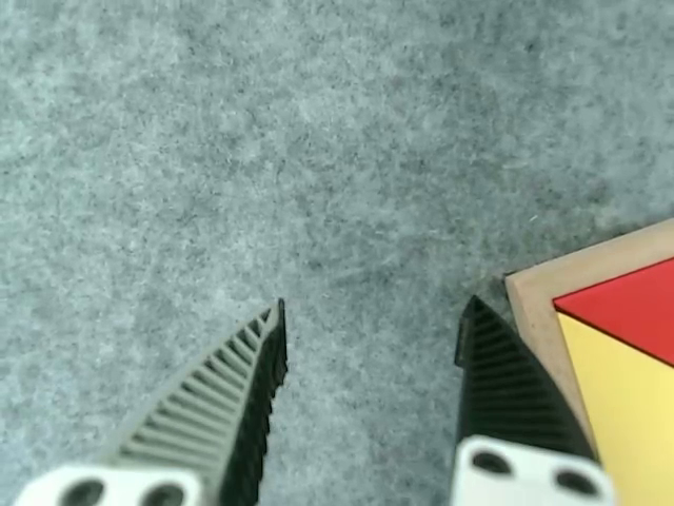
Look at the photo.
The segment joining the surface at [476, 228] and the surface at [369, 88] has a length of 0.056 m.
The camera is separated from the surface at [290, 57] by 0.147 m.
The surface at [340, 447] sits 0.157 m from the camera.
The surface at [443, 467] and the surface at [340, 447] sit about 0.035 m from each other.
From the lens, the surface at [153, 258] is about 0.149 m away.
